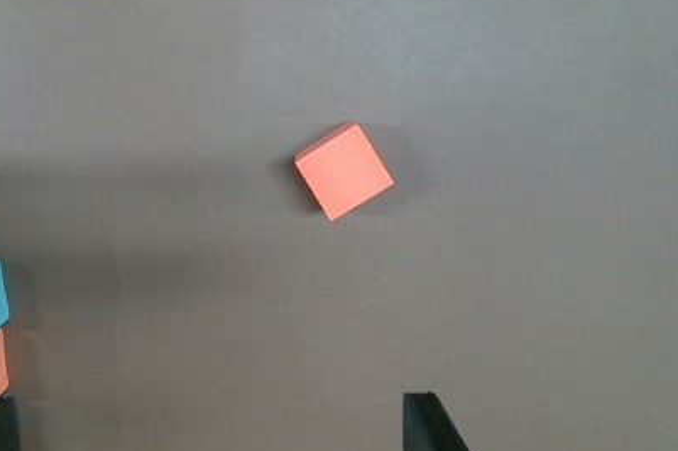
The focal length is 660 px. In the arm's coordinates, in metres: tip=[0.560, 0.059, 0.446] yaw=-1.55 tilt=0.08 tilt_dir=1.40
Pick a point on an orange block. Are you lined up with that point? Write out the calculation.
Orange block: at (344, 171)
Spot straight below the gripper: (275, 181)
Error right in the image ≈ 0.059 m
Error up in the image ≈ 0.015 m
Image right, in the arm's axes = (cos(yaw), sin(yaw)) = (cos(-1.55), sin(-1.55)) = (0.021, -1.000)
Image up, in the arm's axes = (-sin(yaw), cos(yaw)) = (1.000, 0.021)
Move = error right * image right + error up * image up = 0.059 * (0.021, -1.000) + 0.015 * (1.000, 0.021) = (0.016, -0.059) m
Goal = tip + move = (0.560, 0.059) + (0.016, -0.059) = (0.576, 0.000) m
Length of the move = sqrt(0.016^2 + (-0.059)^2) = 0.061 m
Lined up (within 0.02 m)? 0.061 >= 0.02, so no
